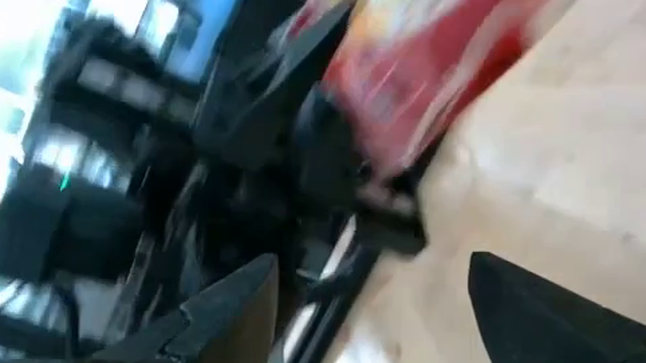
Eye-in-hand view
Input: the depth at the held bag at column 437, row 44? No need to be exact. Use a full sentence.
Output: The estimated depth of the held bag at column 437, row 44 from the camera is 13 cm.
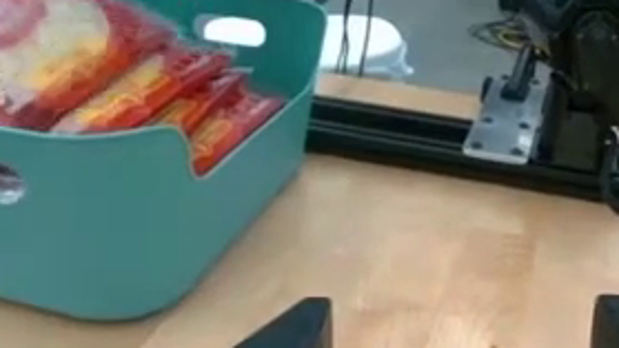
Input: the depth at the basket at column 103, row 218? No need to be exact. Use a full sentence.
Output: The estimated depth of the basket at column 103, row 218 from the camera is 35 cm.
